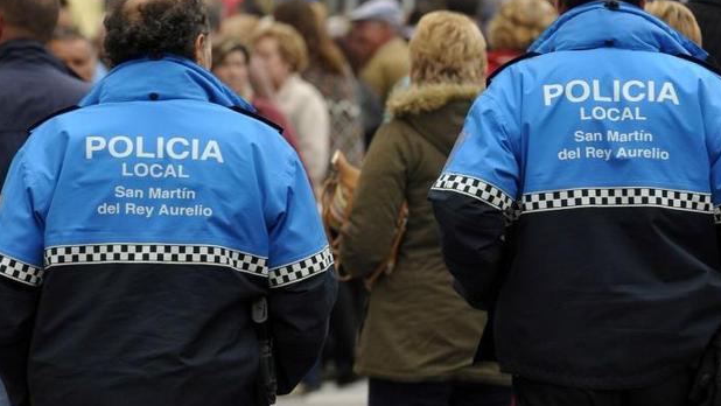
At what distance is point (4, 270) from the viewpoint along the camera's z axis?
378 inches

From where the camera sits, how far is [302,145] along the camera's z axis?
2301 cm

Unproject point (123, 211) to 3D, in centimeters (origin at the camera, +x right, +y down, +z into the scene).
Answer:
(-56, 2, 946)

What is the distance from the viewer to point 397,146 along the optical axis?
13.9 meters

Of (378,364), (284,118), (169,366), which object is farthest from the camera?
(284,118)

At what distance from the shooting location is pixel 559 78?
10.1 m

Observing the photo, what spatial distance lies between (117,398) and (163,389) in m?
0.11

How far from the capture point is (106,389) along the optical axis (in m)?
9.45

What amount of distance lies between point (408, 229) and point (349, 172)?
0.88 m

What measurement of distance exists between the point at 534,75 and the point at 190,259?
1177 mm

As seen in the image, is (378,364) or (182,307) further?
(378,364)

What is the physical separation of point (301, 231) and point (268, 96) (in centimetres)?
1318

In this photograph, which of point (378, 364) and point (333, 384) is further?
point (333, 384)

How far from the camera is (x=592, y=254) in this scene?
9905 millimetres

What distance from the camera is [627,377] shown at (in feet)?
32.4

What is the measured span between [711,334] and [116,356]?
1.53 meters

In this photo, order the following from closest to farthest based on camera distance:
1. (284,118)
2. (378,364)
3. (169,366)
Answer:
1. (169,366)
2. (378,364)
3. (284,118)

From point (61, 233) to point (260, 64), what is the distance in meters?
13.6

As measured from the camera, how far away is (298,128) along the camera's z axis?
22.9m

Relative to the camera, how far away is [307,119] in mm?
22949

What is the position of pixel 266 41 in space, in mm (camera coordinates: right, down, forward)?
(-540, -930, 23116)

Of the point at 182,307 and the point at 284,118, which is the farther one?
the point at 284,118

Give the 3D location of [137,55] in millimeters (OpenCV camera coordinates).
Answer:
(-554, -366, 9962)
